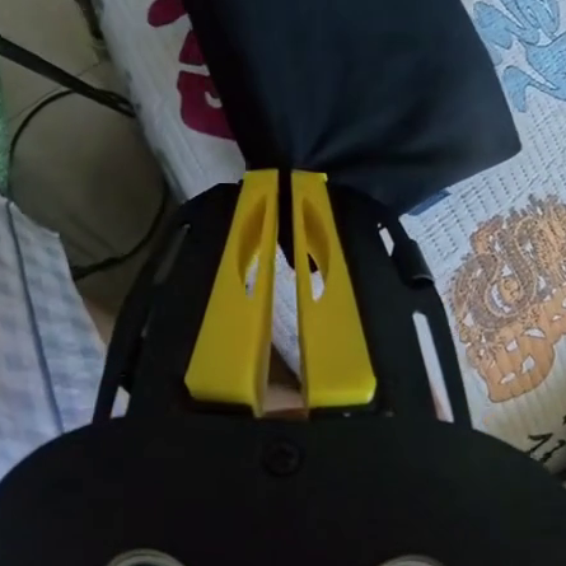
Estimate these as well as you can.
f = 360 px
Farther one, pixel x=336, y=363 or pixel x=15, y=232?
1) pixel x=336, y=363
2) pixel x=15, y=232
2
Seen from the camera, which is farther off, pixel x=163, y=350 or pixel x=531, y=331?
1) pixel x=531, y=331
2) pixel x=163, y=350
1
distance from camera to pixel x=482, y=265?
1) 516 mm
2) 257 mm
2
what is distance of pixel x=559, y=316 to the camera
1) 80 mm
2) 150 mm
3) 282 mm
3
